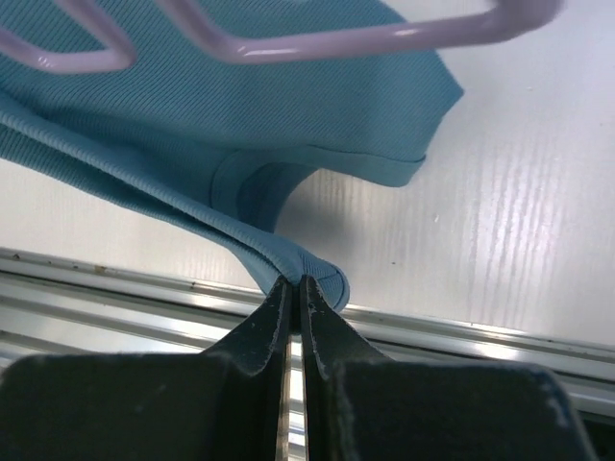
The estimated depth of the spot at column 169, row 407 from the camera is 1.2 in.
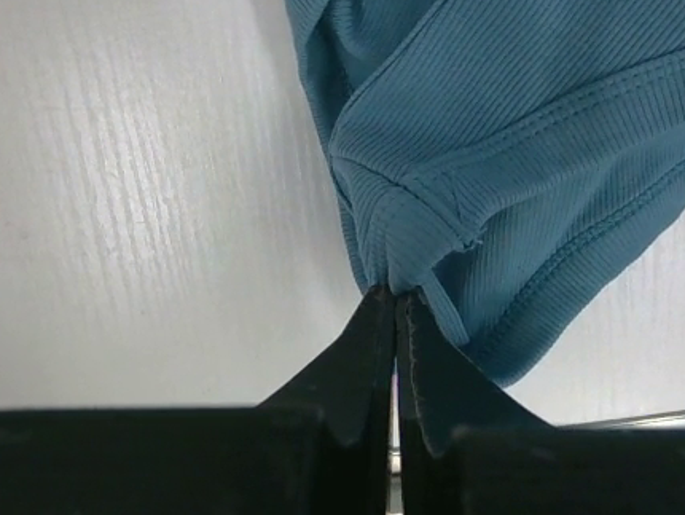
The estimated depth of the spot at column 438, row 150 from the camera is 6.1 in.
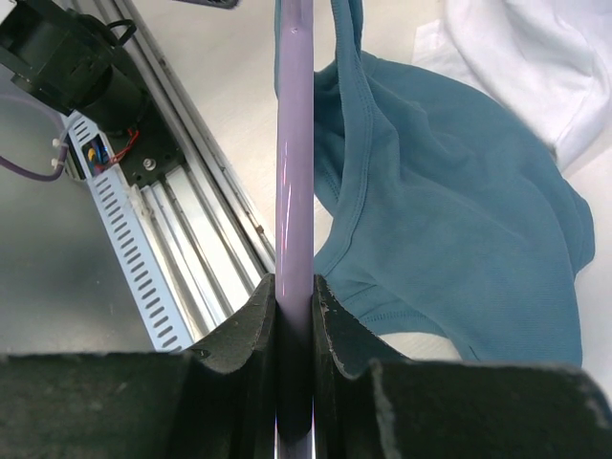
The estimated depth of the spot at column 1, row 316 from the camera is 16.6 in.
